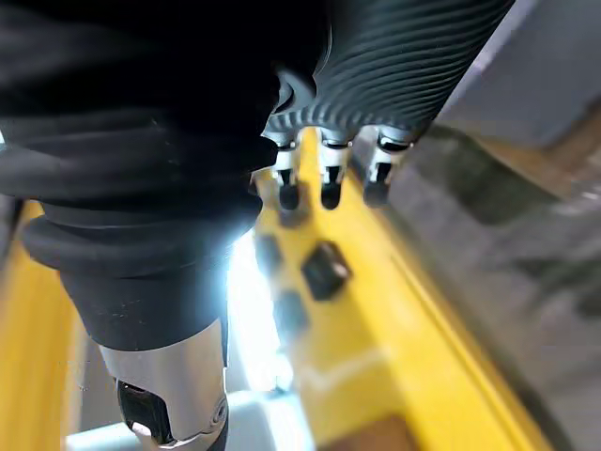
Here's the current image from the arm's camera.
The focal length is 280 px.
1. Is the surface at column 526, row 246 nearer to the camera than the surface at column 154, row 341, or the other way round?
The surface at column 154, row 341
2. I want to know how far the surface at column 244, row 212 is from the camera.
7 cm
3. If you stretched a string from the surface at column 515, row 302 straight to the surface at column 434, row 54, how long would it be?
63 cm
4. Which one is more distant from the lens: the surface at column 120, row 386 or the surface at column 458, row 225?
The surface at column 458, row 225
5. depth from camera for the surface at column 434, row 54
6 cm
6. What's the depth of the surface at column 515, row 302 in this frame?
53 cm
7. Report the point-to-point distance between the surface at column 154, row 341 and the surface at column 244, row 212.
4 cm
